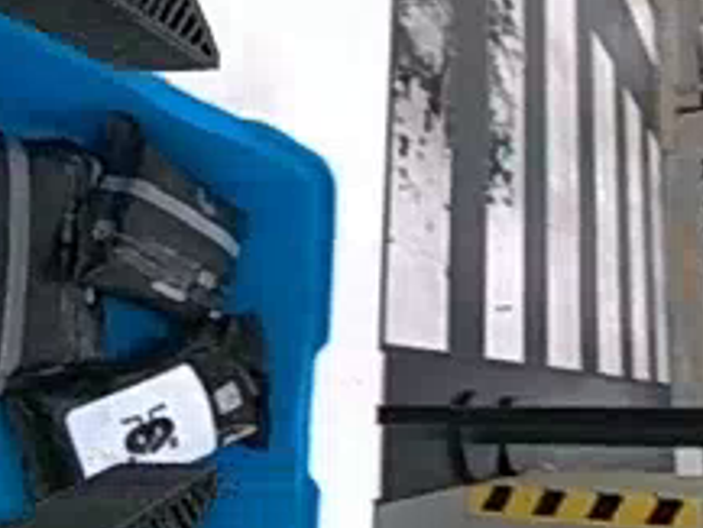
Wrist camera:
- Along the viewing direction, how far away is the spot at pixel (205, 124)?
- 39.2 centimetres.
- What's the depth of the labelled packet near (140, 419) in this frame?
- 37.6 centimetres.
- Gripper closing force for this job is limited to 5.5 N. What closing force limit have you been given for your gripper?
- My gripper's closing force is limited to 5.5 N.
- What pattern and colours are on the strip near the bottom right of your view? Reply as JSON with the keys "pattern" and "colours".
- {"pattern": "diagonal stripes", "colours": ["yellow", "black"]}
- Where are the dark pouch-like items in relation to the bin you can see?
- The dark pouch-like items are inside the bin.
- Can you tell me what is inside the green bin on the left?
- The bin on the left is blue, not green, and it holds dark pouch-like items.
